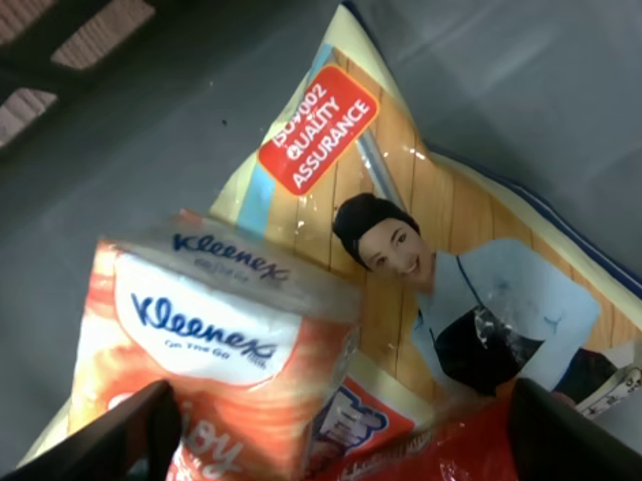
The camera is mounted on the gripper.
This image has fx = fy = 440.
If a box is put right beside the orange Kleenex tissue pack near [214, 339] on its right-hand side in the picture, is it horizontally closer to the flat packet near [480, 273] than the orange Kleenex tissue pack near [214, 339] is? yes
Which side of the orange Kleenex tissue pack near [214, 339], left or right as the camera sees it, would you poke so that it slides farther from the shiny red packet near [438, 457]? right
